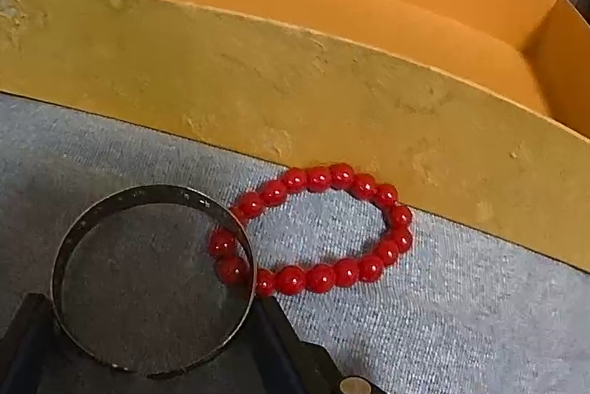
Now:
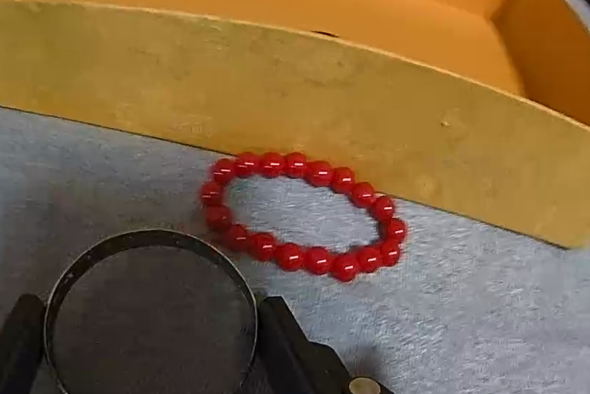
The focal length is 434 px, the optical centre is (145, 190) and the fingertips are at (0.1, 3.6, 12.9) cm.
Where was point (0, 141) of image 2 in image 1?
[43, 138]
